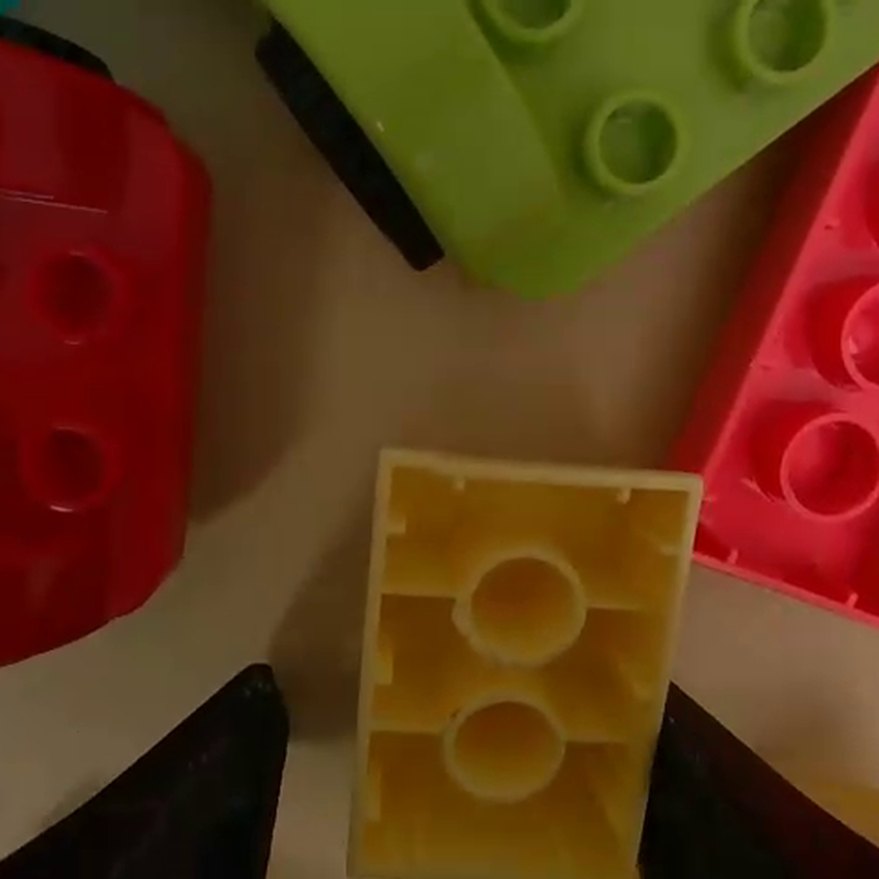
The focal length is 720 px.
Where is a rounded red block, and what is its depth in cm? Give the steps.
Position in the image: (11, 531)
Edge pixels: (26, 48), (26, 658)
Span in pixels = 658 - 48 = 610 px
Real span: about 5.6 cm
Depth = focal length * real span / span in pixels = 720 * 5.6 / 610 = 6.6 cm
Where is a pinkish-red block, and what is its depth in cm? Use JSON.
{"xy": [852, 460], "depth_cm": 8.7}
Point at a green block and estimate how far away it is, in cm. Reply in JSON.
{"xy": [486, 184], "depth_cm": 6.2}
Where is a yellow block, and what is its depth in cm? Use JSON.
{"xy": [513, 594], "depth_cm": 8.1}
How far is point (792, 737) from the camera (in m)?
0.10
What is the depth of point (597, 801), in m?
0.08
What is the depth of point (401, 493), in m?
0.08
